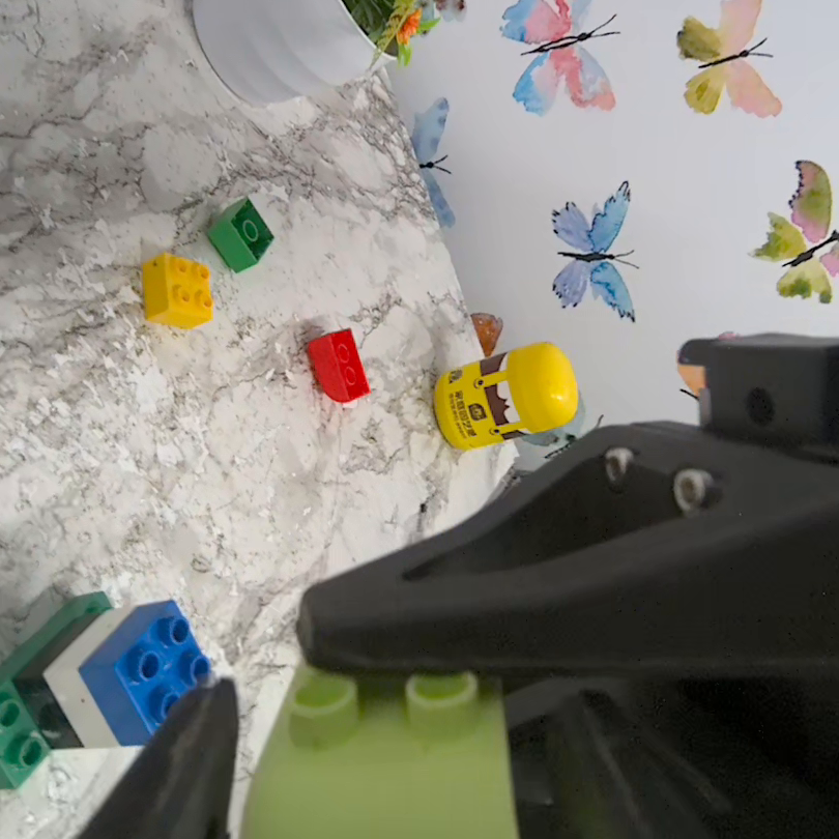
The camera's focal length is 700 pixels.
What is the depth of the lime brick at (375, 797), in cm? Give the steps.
Real size ≈ 2.8 cm
Opposite edges: (249, 797), (511, 797)
Size in the image = 511 - 249 = 262 px
Depth = focal length * real size / size in the image = 700 * 2.8 / 262 = 7.5 cm
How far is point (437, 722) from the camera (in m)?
0.083
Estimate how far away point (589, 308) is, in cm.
79.2
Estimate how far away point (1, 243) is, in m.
0.317
